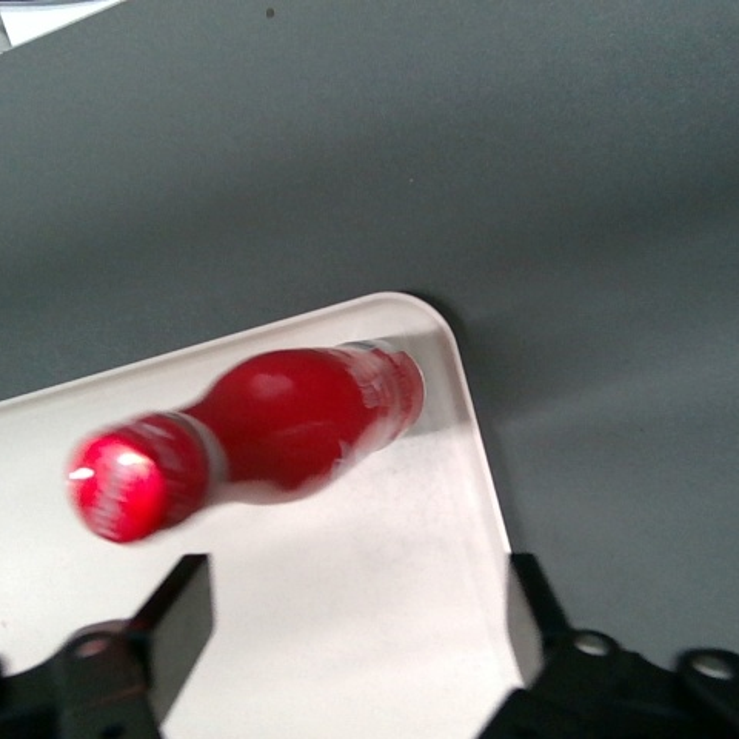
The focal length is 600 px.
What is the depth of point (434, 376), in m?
0.298
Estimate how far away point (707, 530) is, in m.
0.294
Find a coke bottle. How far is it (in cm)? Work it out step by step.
Pixel: (284, 422)
Endpoints: (219, 380), (276, 496)
Apparent size = sqrt((276 - 219)**2 + (496 - 380)**2) = 129 px
Real size ~ 3.6 cm
Depth = focal length * real size / apparent size = 600 * 3.6 / 129 = 16.7 cm
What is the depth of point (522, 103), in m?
0.281
